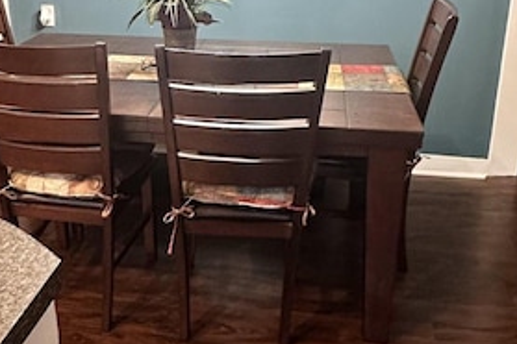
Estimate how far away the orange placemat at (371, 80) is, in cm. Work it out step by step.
Edges: (326, 77), (405, 79)
Real size ≈ 28.1 cm
Apparent size = √((405 - 326)² + (79 - 77)²) = 79 px
Focal length ≈ 660 px
Depth = focal length · real size / apparent size = 660 · 28.1 / 79 = 234.8 cm
